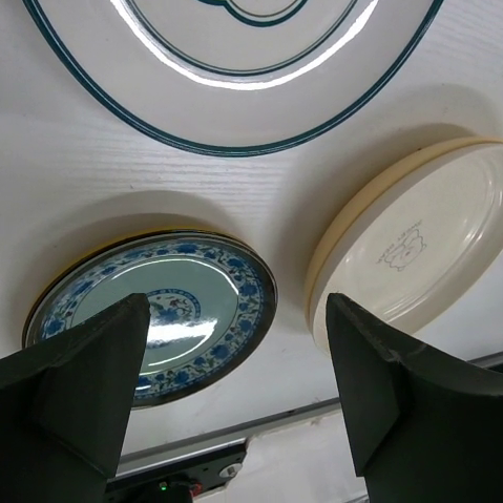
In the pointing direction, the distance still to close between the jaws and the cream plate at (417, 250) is thirteen centimetres.
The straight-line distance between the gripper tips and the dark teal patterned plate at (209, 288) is eleven centimetres.
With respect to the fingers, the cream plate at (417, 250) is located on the right.
